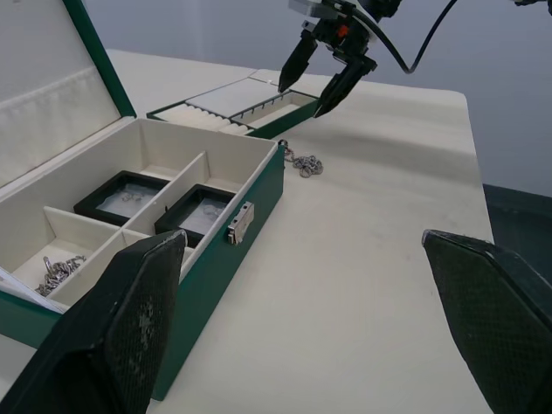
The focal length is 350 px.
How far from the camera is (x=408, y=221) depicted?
33.4 centimetres

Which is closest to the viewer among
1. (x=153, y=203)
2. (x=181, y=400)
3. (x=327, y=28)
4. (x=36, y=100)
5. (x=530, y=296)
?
(x=530, y=296)

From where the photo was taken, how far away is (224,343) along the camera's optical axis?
0.740ft

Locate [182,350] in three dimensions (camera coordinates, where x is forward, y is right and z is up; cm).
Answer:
(20.3, -5.6, -8.6)

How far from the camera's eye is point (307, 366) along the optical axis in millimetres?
215

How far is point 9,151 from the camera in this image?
0.32 m

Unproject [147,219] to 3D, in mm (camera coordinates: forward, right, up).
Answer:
(279, -105, -10)

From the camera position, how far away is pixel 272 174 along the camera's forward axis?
1.028ft

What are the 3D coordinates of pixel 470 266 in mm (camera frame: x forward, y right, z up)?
(79, 45, -14)

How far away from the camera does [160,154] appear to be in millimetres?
372

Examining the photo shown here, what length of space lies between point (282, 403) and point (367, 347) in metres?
0.07

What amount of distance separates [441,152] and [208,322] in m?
0.37

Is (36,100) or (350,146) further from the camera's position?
(350,146)

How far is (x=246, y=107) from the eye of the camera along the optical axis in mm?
545

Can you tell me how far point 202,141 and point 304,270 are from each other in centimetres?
16.8

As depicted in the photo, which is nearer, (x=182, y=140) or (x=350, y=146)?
(x=182, y=140)

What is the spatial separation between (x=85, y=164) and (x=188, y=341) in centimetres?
19.2

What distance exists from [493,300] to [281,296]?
7.79 inches

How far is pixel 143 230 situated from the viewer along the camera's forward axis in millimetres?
277

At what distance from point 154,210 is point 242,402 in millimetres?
165

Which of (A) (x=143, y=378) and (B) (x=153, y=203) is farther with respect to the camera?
(B) (x=153, y=203)

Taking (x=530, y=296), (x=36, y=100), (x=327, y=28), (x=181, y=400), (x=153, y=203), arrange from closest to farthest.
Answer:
(x=530, y=296), (x=181, y=400), (x=153, y=203), (x=36, y=100), (x=327, y=28)

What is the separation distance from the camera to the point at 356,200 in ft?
1.18
